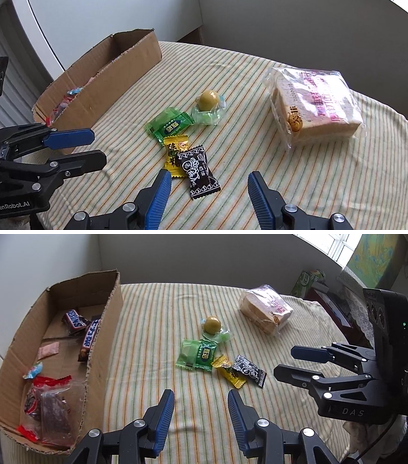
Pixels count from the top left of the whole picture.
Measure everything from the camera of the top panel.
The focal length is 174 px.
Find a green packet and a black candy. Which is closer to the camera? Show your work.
Green packet: pixel (169, 124), depth ≈ 20.6 cm
Black candy: pixel (198, 171), depth ≈ 16.1 cm
Comparison: 16.1 < 20.6
Answer: black candy
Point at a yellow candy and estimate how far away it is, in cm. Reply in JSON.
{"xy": [173, 153], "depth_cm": 17.7}
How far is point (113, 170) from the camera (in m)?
0.18
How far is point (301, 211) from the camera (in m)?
0.07
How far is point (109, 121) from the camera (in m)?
0.23
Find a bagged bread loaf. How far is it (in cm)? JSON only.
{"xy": [315, 105], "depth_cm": 15.4}
